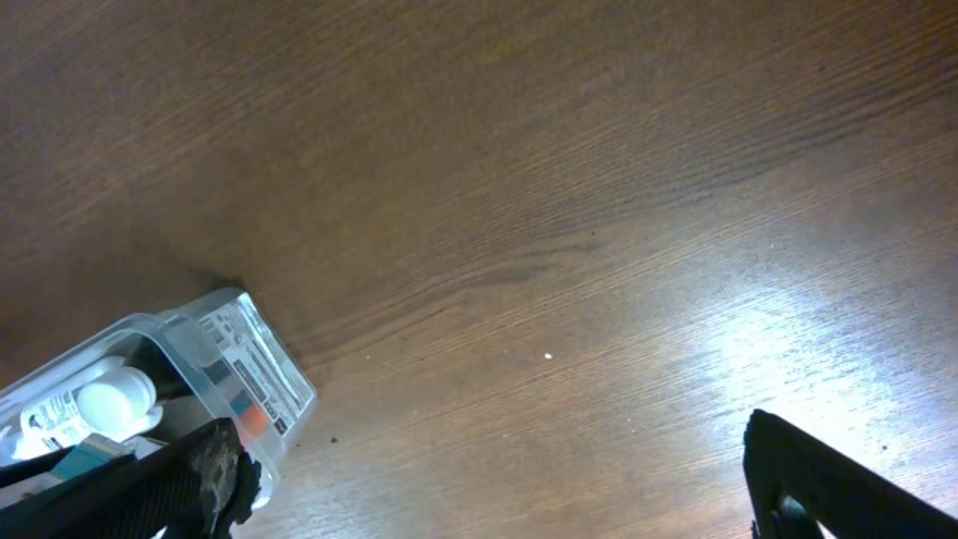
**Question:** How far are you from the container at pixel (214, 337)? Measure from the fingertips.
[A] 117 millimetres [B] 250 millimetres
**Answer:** [B] 250 millimetres

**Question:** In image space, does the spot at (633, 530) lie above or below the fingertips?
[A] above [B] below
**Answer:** [B] below

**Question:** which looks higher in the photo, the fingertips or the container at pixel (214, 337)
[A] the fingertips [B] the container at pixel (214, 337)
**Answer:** [B] the container at pixel (214, 337)

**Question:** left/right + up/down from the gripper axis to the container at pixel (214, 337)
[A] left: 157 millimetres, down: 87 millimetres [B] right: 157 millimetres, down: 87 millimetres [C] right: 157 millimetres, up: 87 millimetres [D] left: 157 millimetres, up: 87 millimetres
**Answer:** [A] left: 157 millimetres, down: 87 millimetres

